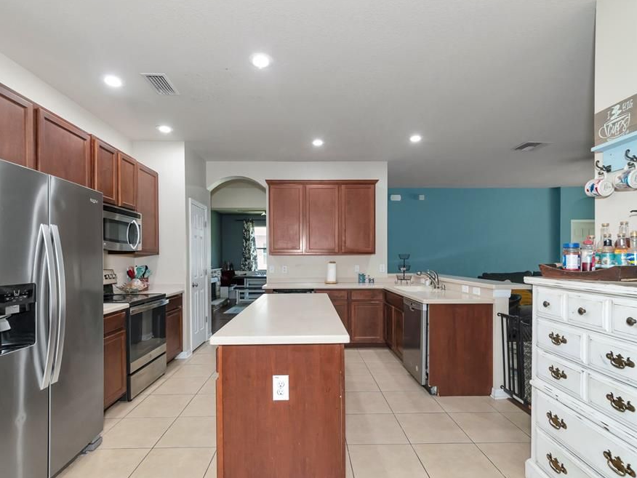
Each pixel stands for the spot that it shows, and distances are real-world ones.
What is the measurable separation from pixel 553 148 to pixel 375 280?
3.04m

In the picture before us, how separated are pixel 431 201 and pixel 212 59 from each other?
20.0 feet

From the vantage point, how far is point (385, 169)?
17.3 ft

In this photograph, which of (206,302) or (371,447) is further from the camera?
(206,302)

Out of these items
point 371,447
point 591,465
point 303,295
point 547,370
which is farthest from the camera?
point 303,295

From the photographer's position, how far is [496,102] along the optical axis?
3.18 m

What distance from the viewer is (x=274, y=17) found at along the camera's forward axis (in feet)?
6.47

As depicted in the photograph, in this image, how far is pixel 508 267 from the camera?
7537 millimetres

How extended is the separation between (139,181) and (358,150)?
9.07 ft

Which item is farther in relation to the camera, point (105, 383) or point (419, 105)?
point (419, 105)

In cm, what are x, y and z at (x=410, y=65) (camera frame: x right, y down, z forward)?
(67, -127, 250)

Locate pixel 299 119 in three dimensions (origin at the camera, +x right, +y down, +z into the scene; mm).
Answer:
(-202, -1235, 3517)

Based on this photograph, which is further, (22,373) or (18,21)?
(18,21)

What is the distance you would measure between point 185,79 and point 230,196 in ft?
18.8

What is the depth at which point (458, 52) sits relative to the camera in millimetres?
2346

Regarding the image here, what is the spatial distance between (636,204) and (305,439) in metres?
1.89

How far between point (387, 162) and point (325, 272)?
1.96 m

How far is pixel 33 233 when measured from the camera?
1.72 meters

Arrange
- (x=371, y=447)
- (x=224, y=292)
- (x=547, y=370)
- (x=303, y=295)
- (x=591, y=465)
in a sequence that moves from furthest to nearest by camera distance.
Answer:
(x=224, y=292) → (x=303, y=295) → (x=371, y=447) → (x=547, y=370) → (x=591, y=465)

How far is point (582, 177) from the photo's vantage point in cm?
643

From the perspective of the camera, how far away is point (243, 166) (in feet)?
17.0

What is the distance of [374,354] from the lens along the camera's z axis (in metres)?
4.38

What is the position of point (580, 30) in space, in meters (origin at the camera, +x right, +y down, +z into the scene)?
(1.63, -1.29, 2.15)
